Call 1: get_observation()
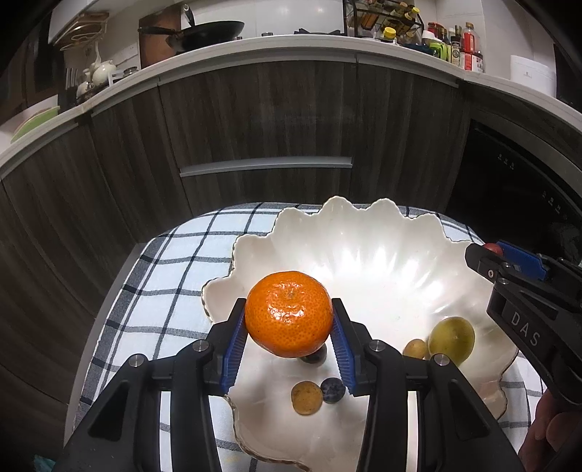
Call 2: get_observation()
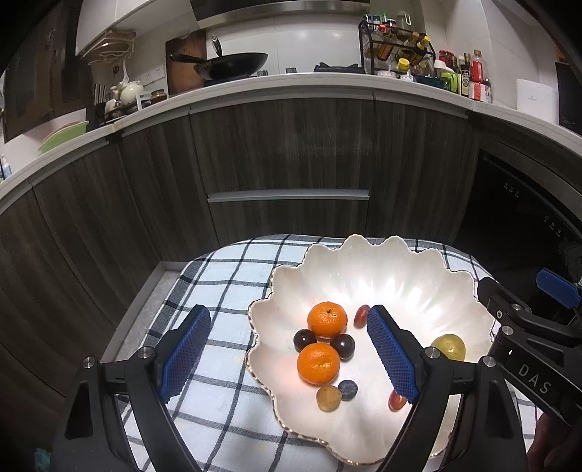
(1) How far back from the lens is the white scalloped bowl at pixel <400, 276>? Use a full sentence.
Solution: The range from the camera to the white scalloped bowl at pixel <400, 276> is 28.7 cm.
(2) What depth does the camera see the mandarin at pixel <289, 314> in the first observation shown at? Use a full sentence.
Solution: The z-distance from the camera to the mandarin at pixel <289, 314> in the first observation shown is 9.2 cm.
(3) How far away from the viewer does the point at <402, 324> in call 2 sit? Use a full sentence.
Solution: The photo places the point at <402, 324> in call 2 at a depth of 25.2 cm.
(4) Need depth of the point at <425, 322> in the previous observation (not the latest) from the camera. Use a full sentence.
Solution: Relative to the camera, the point at <425, 322> in the previous observation (not the latest) sits at a depth of 19.6 cm.
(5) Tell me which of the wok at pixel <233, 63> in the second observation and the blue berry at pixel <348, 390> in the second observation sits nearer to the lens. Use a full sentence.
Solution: Out of the wok at pixel <233, 63> in the second observation and the blue berry at pixel <348, 390> in the second observation, closest to the camera is the blue berry.
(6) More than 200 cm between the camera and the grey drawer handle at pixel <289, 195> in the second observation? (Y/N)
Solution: N
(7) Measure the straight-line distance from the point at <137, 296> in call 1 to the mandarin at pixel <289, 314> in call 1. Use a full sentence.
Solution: Between the point at <137, 296> in call 1 and the mandarin at pixel <289, 314> in call 1, the distance is 24.4 cm.
